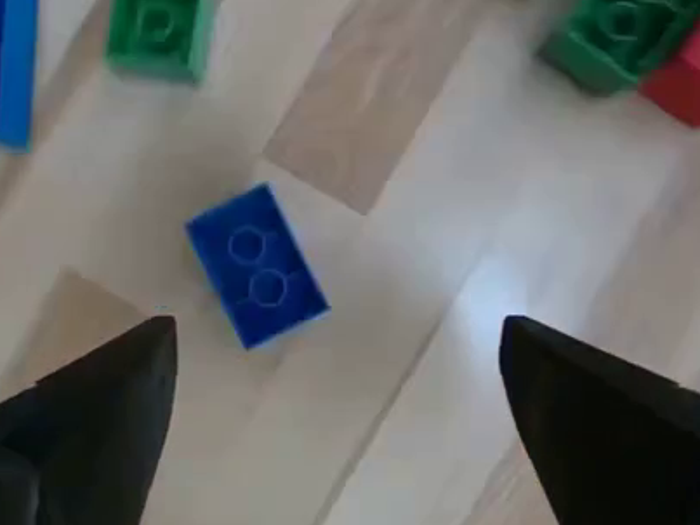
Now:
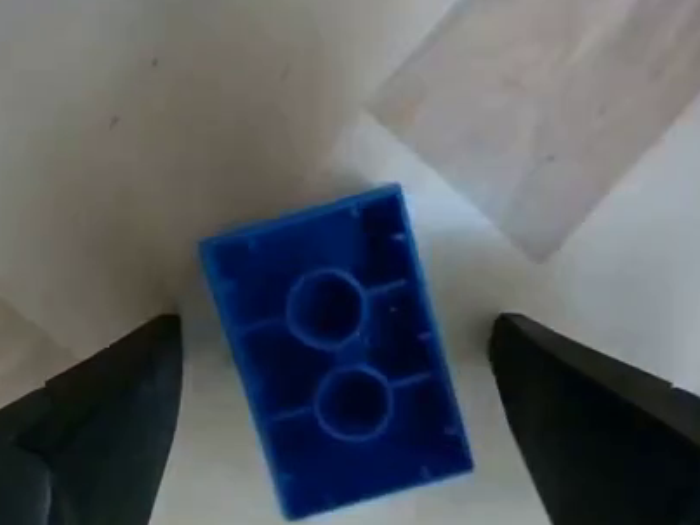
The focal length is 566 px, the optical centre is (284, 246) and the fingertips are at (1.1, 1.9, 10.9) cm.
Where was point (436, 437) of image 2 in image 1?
[312, 301]
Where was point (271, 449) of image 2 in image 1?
[234, 317]
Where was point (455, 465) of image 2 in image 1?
[321, 307]
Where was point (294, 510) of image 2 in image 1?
[248, 343]
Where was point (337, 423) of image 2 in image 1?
[261, 298]
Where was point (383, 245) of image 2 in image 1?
[267, 212]
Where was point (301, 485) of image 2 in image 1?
[249, 332]
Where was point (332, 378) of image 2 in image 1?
[256, 276]
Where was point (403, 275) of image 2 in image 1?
[279, 224]
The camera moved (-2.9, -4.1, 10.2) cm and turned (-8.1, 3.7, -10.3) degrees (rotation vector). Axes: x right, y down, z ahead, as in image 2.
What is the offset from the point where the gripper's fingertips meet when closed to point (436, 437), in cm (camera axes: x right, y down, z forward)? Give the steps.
Same point in image 1: (312, 301)
Lens distortion: small
Without the rotation = (312, 301) rotated by (8.1, -3.7, 10.3) degrees = (272, 222)
Parallax in y = 222 - 437 = -215 px
Pixels from centre = 222 - 246 = -24 px
Depth = (focal length * move down - pixels from centre * move ahead) / parallax = (566 * (-4.1) - (-24) * 10.2) / (-215) = (-2320.6 - (-244.8)) / (-215) = -2075.8 / (-215) = 9.7 cm
Right of the camera = (x - centre x) * depth / focal length = (436 - 284) * 9.7 / 566 = 2.6 cm
Down from the camera = (y - centre y) * depth / focal length = (437 - 246) * 9.7 / 566 = 3.3 cm
From the fingertips = (right, down, depth) - fingertips = (2.6, 3.3, 9.7) - (1.1, 1.9, 10.9) = (1.5, 1.4, -1.2) cm
Would closing now pinch that exact spot? yes
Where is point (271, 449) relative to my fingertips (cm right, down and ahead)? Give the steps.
Same point in image 1: (234, 317)
Lens distortion: small
Without the rotation = (234, 317) rotated by (8.1, -3.7, 10.3) degrees = (193, 224)
Parallax in y = 224 - 449 = -225 px
Pixels from centre = 224 - 246 = -22 px
Depth = (focal length * move down - pixels from centre * move ahead) / parallax = (566 * (-4.1) - (-22) * 10.2) / (-225) = (-2320.6 - (-224.4)) / (-225) = -2096.2 / (-225) = 9.3 cm
Right of the camera = (x - centre x) * depth / focal length = (271 - 284) * 9.3 / 566 = -0.2 cm
Down from the camera = (y - centre y) * depth / focal length = (449 - 246) * 9.3 / 566 = 3.3 cm
From the fingertips = (right, down, depth) - fingertips = (-0.2, 3.3, 9.3) - (1.1, 1.9, 10.9) = (-1.3, 1.4, -1.6) cm
Would closing now pinch that exact spot? yes
